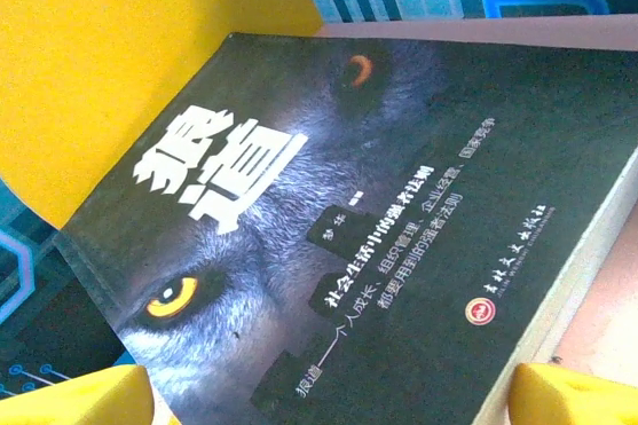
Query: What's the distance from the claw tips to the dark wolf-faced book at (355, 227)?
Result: 48 mm
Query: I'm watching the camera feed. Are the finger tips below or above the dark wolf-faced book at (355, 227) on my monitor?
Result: below
